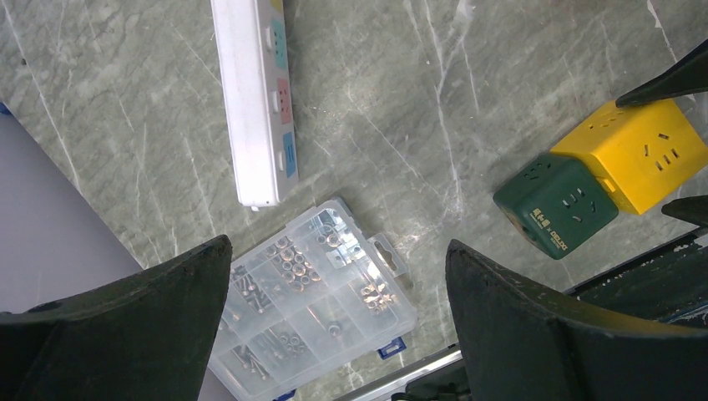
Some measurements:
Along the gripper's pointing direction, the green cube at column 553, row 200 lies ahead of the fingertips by 8.3 centimeters.
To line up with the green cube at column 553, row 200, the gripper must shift right.
